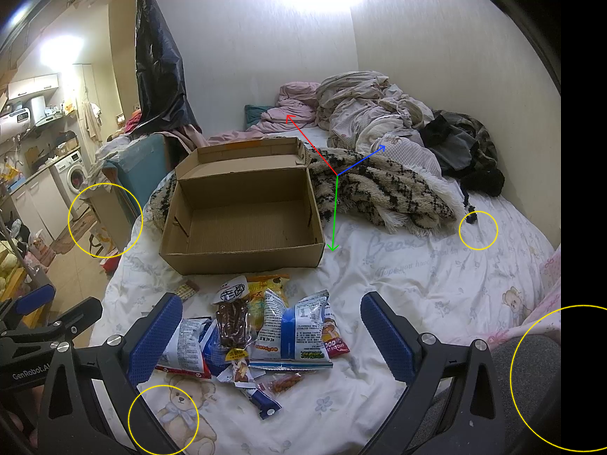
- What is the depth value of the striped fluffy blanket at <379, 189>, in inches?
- 17 inches
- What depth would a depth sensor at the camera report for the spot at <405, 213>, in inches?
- 17 inches
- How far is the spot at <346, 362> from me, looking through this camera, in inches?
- 10 inches
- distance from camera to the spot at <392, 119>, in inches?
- 25 inches
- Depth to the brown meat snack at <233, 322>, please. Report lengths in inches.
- 11 inches
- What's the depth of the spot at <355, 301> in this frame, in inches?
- 13 inches
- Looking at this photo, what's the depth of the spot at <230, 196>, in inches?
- 19 inches
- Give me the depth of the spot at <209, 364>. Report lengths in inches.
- 10 inches
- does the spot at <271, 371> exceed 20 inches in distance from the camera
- no
